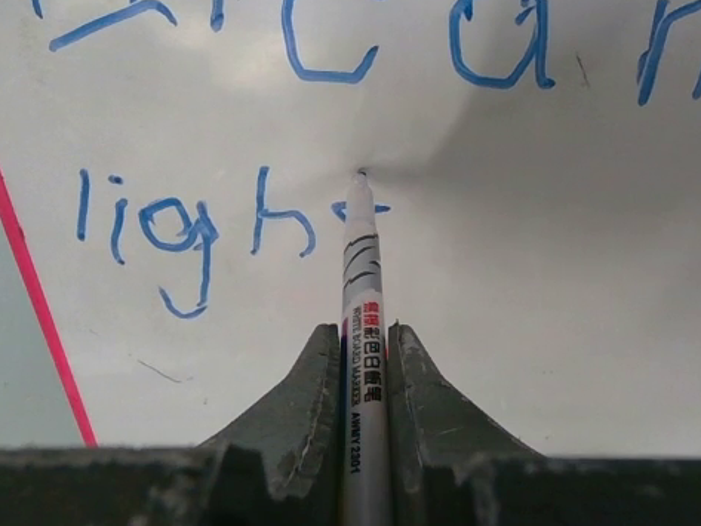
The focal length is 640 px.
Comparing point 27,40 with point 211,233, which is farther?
point 211,233

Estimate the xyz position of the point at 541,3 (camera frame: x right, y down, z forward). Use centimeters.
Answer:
(5.0, -6.8, 16.6)

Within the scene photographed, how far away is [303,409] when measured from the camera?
0.092 m

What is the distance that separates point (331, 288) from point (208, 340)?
0.058m

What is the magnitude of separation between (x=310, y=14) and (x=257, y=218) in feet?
0.234

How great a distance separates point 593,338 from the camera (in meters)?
0.245

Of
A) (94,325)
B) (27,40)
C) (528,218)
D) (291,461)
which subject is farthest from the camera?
(94,325)

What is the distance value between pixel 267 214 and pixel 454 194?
0.062m

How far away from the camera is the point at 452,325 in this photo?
24.4 cm

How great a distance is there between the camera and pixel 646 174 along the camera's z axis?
0.645ft

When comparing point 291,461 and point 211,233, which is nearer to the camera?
point 291,461

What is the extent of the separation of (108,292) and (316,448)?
184 mm

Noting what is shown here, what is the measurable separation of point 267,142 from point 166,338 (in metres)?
0.101

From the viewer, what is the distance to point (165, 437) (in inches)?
11.79

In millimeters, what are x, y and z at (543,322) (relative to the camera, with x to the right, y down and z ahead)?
(73, 23, 241)

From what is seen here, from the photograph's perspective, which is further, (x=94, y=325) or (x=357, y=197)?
(x=94, y=325)

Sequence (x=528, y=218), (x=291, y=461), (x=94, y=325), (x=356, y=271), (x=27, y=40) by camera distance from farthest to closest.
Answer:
(x=94, y=325), (x=528, y=218), (x=27, y=40), (x=356, y=271), (x=291, y=461)

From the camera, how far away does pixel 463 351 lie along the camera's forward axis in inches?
9.94

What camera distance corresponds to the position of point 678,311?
233mm

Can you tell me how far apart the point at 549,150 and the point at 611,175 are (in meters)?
0.023

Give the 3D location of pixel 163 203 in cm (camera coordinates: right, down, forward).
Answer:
(-6.2, -2.0, 21.5)

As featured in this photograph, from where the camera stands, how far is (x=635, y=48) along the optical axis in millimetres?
172

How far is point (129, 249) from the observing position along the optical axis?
0.749 feet
